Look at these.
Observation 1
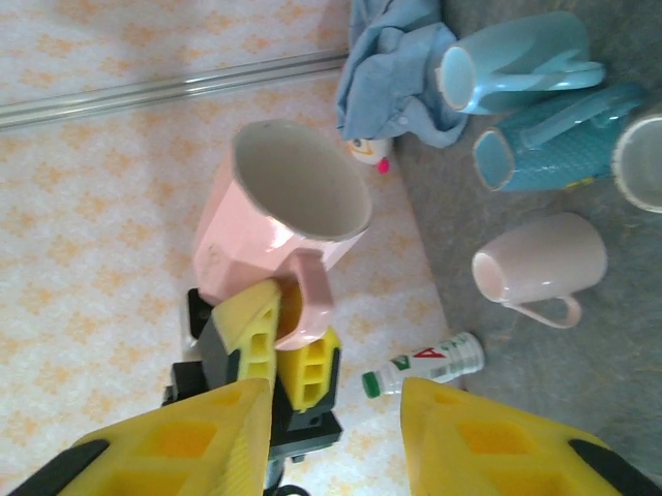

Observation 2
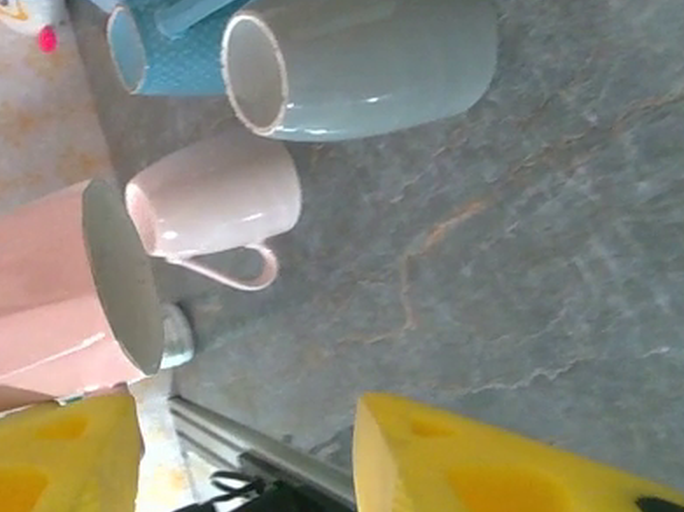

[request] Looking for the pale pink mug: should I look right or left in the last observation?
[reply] left
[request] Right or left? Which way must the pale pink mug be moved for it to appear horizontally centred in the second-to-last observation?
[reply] left
